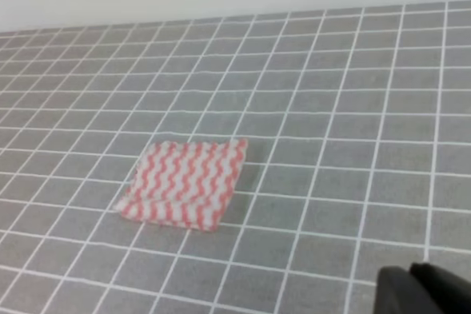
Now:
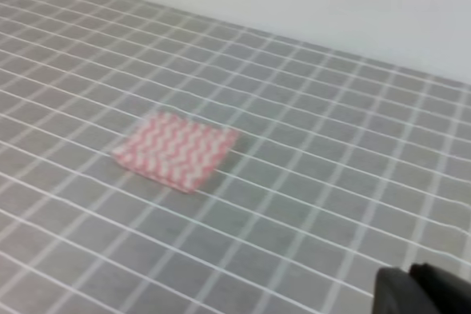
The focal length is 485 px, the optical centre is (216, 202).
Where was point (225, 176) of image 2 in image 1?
[247, 197]
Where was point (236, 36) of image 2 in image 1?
[216, 30]
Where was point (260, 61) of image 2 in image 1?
[249, 50]
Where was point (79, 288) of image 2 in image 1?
out of view
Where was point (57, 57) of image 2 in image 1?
[37, 115]
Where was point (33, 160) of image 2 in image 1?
[37, 241]
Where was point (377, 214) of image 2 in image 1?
[437, 190]
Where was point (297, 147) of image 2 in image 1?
[319, 136]
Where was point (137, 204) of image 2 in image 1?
[160, 261]
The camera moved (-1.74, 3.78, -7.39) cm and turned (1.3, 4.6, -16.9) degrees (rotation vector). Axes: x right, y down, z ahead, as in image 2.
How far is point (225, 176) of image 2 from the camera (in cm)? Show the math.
In image 1: (247, 197)
Lens distortion: small
With the camera's turn undone = (247, 197) rotated by (-1.3, -4.6, 16.9) degrees = (207, 211)
Parallax in y = 211 - 176 = 35 px
Pixels from centre = 211 - 202 = 9 px
Depth = (focal length · move down - pixels from centre · move ahead) / parallax = (485 · 3.78 - 9 · (-7.39)) / 35 = (1833.3 - (-66.51)) / 35 = 1899.81 / 35 = 54.3 cm
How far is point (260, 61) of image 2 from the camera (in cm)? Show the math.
In image 1: (249, 50)
Lens distortion: small
With the camera's turn undone = (249, 50) rotated by (-1.3, -4.6, 16.9) degrees = (251, 73)
Parallax in y = 73 - 61 = 12 px
Pixels from centre = 73 - 202 = -129 px
Depth = (focal length · move down - pixels from centre · move ahead) / parallax = (485 · 3.78 - (-129) · (-7.39)) / 12 = (1833.3 - 953.31) / 12 = 879.99 / 12 = 73.3 cm
